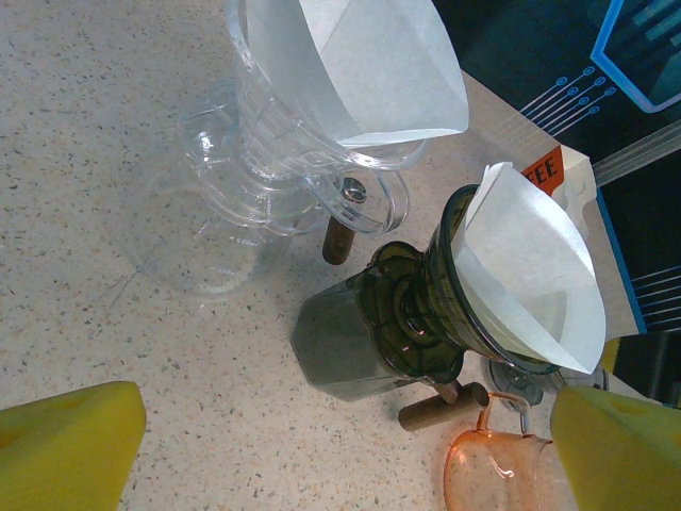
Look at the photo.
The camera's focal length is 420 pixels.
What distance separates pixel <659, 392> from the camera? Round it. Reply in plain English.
The estimated depth of pixel <659, 392> from the camera is 35 centimetres.
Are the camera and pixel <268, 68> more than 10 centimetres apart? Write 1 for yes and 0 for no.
1
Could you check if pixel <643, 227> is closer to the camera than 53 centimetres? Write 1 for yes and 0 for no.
0
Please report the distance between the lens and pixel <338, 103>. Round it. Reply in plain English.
Seen from the camera, pixel <338, 103> lies at a depth of 13 centimetres.
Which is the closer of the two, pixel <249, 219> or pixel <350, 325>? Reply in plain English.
In this photo, of pixel <249, 219> and pixel <350, 325>, the one closer to the camera is pixel <249, 219>.
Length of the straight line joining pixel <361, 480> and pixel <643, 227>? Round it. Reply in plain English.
As the crow flies, pixel <361, 480> to pixel <643, 227> is 82 centimetres.
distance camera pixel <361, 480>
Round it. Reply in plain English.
The camera depth at pixel <361, 480> is 31 centimetres.
